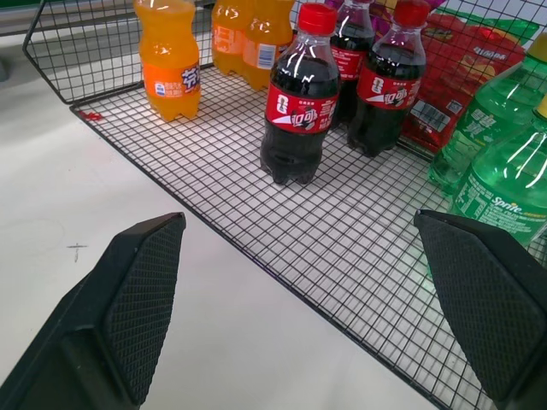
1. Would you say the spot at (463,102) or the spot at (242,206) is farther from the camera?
The spot at (463,102)
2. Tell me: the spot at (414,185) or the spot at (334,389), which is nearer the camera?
The spot at (334,389)
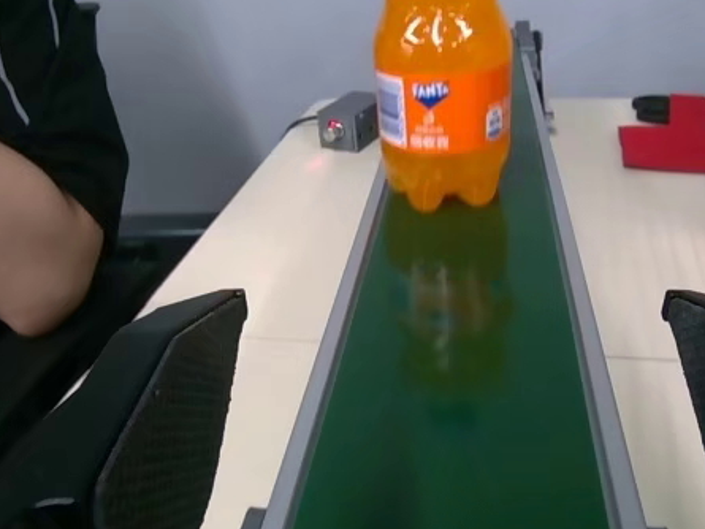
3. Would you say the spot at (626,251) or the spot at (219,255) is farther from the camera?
The spot at (219,255)
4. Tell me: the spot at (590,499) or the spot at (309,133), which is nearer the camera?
The spot at (590,499)
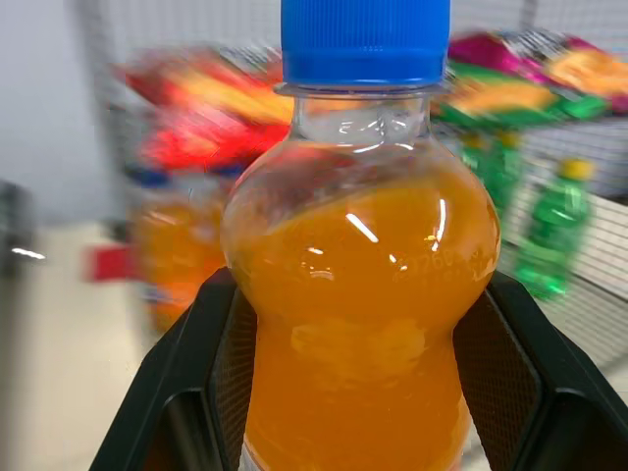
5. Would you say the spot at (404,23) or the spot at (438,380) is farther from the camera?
The spot at (438,380)
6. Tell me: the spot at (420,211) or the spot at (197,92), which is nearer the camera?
The spot at (420,211)
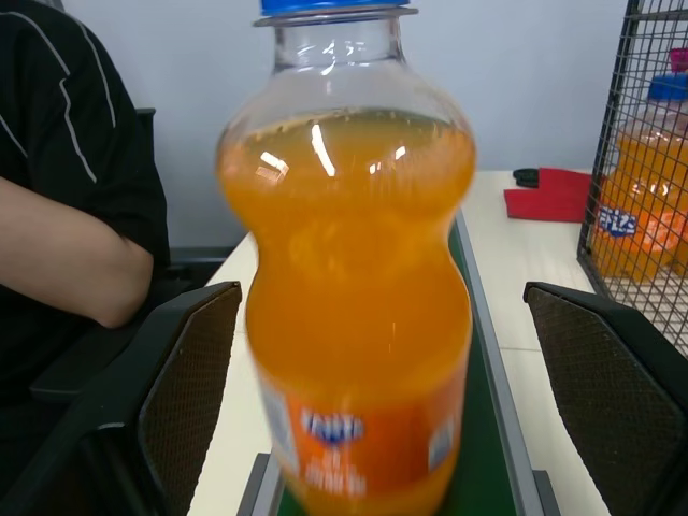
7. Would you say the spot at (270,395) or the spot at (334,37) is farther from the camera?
The spot at (270,395)
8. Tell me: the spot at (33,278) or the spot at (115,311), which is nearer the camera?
The spot at (33,278)
